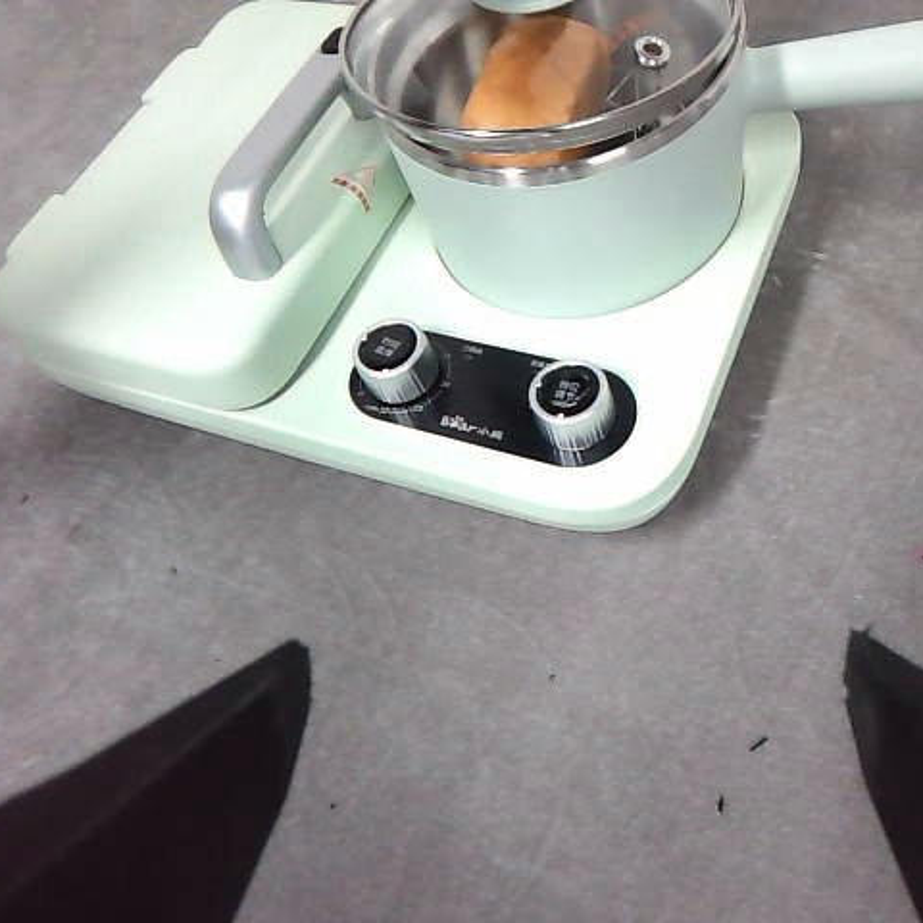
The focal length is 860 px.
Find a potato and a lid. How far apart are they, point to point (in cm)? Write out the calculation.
Potato: pixel (533, 77), depth ≈ 35.2 cm
Lid: pixel (399, 58), depth ≈ 36.8 cm
Gap in the image plane ≈ 6.0 cm
Depth gap = 36.8 - 35.2 = 1.6 cm
Total distance = sqrt(gap in the image plane^2 + depth gap^2) = sqrt(6.0^2 + 1.6^2) = 6.2 cm
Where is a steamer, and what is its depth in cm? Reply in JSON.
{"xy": [591, 212], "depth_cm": 34.1}
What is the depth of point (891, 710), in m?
0.105
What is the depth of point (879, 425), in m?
0.401
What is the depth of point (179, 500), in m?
0.446
